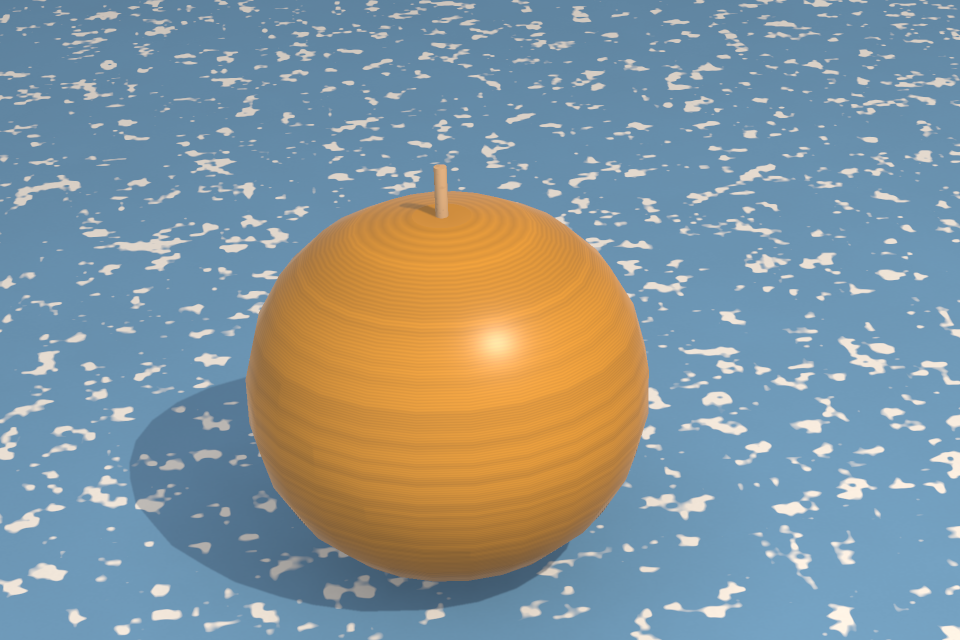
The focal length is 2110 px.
The point at <546, 430> is it farther from camera than the point at <604, 237>? Write 1 for yes and 0 for no.
Answer:
0
The point at <357, 215> further away than the point at <729, 41>? Write 1 for yes and 0 for no.
Answer:
0
Let me check the distance from the point at <397, 324> to the point at <729, 41>. In inches, please. Round it. Number only.
Answer:
14
Could you check if the point at <397, 324> is closer to the camera than 7.5 in? Write 1 for yes and 0 for no.
Answer:
0
How far is the point at <270, 437> from where the picture was taken in inches? Round it. Number only.
Answer:
16
Is the point at <446, 388> in excess of 20 in from the lens? Write 1 for yes and 0 for no.
Answer:
0
